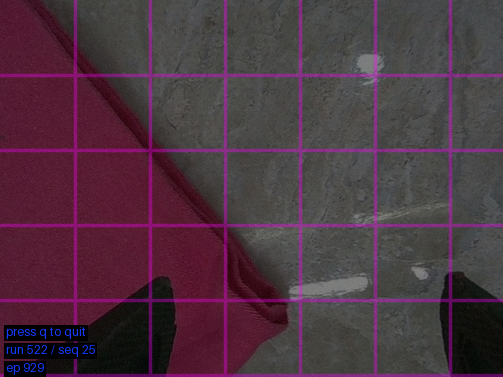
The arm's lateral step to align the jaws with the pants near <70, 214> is 139 millimeters left.
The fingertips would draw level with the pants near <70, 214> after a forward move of 119 millimeters.
